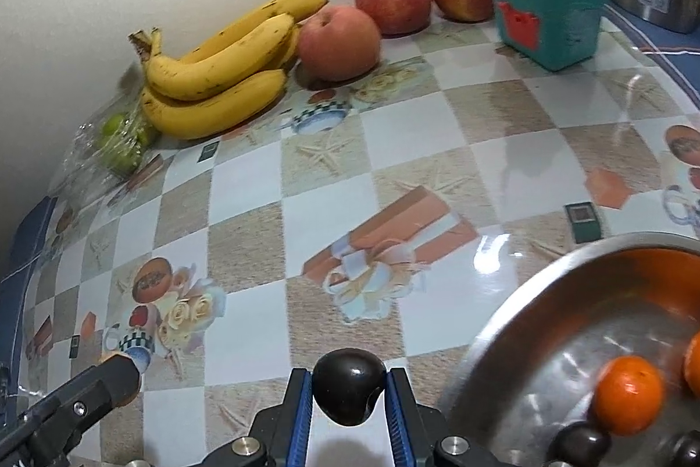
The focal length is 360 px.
**Question:** is there a dark glossy fruit here
**Answer:** yes

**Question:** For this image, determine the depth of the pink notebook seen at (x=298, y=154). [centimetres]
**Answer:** no pink notebook visible

**Question:** Tell me how far into the scene the bananas seen at (x=218, y=74) sits, measured from the camera. [centimetres]
**Answer:** 26.3 cm

